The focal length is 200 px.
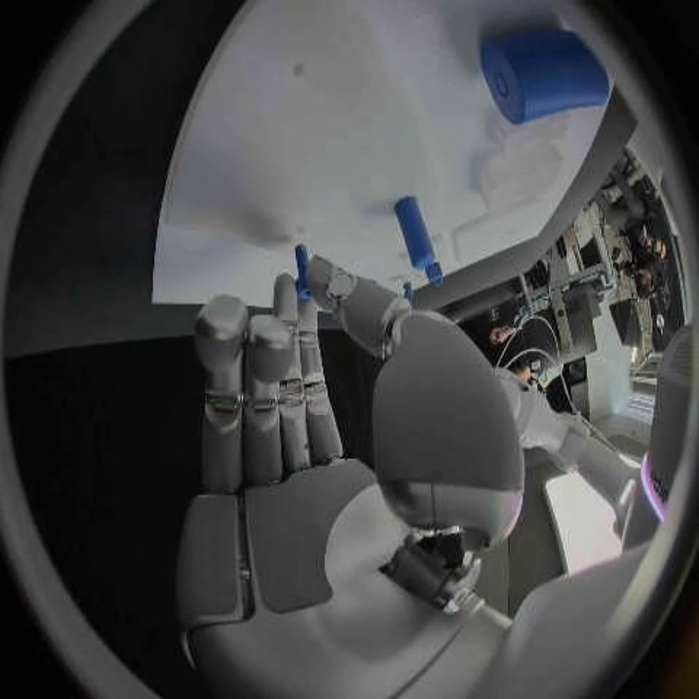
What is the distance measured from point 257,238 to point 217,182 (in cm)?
5.0

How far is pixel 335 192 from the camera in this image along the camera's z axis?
0.345 feet

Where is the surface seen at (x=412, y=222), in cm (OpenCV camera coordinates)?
(4.4, -6.5, 11.1)

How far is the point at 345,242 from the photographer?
0.162 metres

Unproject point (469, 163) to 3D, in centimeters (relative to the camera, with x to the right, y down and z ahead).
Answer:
(8.8, -10.4, 9.7)

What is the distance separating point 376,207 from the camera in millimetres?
129

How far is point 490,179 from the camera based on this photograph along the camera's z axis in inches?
4.31

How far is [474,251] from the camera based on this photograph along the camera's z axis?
0.237 metres

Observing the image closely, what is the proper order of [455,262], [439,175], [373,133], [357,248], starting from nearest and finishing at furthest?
1. [373,133]
2. [439,175]
3. [357,248]
4. [455,262]

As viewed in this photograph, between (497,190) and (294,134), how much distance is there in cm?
17.2

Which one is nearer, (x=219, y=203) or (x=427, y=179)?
(x=219, y=203)

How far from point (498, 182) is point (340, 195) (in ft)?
0.456

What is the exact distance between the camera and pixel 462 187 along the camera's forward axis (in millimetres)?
119

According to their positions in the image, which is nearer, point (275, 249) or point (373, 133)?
point (373, 133)

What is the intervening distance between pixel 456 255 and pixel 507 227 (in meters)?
0.080

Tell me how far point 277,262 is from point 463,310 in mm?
1508

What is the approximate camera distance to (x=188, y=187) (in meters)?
0.062

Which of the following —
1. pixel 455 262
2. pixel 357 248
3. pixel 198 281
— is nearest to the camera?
pixel 198 281

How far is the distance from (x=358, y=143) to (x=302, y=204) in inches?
1.79

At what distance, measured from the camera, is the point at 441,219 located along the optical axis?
158mm

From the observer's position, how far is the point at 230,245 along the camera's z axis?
0.115 metres

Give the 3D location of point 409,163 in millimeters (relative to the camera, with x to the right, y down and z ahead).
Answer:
(40, -91, 96)

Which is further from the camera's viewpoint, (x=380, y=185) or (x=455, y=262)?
(x=455, y=262)
